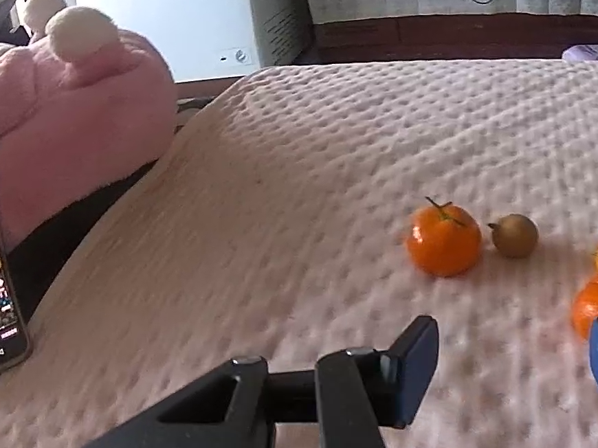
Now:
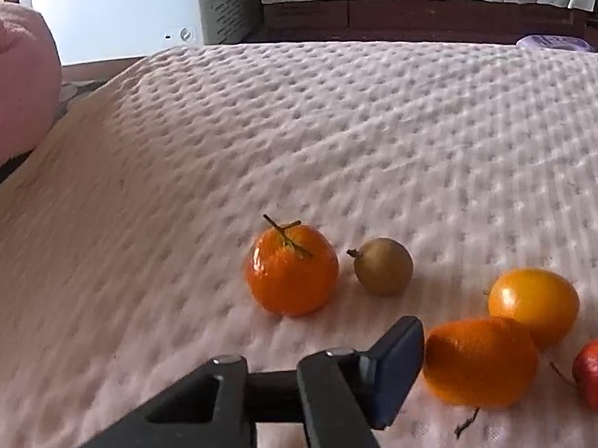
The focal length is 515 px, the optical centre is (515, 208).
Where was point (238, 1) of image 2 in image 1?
[289, 22]
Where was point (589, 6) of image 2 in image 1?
out of view
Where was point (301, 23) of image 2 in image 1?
[351, 41]
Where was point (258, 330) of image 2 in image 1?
[418, 287]
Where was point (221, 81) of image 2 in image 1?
[327, 97]
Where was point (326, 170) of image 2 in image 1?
[446, 168]
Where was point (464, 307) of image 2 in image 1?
[579, 265]
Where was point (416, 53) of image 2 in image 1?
[498, 70]
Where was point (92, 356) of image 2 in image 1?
[269, 318]
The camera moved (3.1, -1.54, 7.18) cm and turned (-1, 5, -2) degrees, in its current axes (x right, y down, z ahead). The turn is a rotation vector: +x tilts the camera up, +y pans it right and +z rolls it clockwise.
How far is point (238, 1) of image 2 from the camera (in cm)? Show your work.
In image 1: (289, 22)
Lens distortion: too large to triangulate
Estimated depth ≈ 157.6 cm
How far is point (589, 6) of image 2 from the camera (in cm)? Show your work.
In image 1: out of view, so can't triangulate
Estimated depth ≈ 162.8 cm
